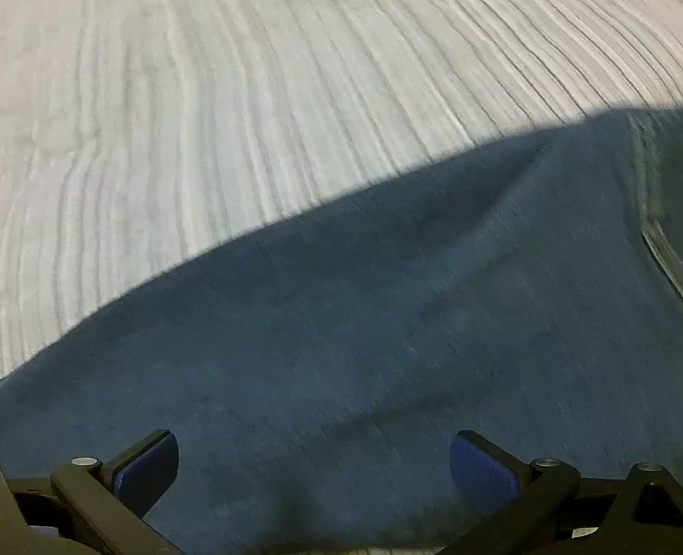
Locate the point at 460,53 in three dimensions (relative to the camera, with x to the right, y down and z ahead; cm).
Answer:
(8.7, -16.1, 29.7)

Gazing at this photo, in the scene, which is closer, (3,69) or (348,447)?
(348,447)

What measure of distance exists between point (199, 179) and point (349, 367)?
174mm

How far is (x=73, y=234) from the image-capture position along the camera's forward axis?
0.331 m

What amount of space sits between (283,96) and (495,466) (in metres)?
0.291

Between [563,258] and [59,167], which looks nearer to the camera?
[563,258]

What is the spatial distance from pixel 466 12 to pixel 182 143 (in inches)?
9.58

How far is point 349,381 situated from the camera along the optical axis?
0.231 meters

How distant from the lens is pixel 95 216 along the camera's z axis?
0.330 m

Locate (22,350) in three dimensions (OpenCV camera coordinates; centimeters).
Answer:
(-25.5, 5.4, 30.3)

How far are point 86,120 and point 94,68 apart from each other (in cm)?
8.6

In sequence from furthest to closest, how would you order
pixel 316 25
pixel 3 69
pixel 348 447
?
pixel 3 69 → pixel 316 25 → pixel 348 447

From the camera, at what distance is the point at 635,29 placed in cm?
26.9

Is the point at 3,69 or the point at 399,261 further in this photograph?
the point at 3,69

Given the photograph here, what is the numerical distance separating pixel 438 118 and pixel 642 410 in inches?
8.16

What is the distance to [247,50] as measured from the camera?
34.8 centimetres

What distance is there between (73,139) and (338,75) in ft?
0.854

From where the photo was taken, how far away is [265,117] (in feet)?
1.027

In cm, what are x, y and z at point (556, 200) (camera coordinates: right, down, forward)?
(11.6, -4.3, 22.8)

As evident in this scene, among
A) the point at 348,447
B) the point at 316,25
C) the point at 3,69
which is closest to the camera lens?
the point at 348,447

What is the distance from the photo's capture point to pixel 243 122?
1.040 feet

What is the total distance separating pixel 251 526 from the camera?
207mm

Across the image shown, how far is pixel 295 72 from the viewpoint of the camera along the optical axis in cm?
32.1
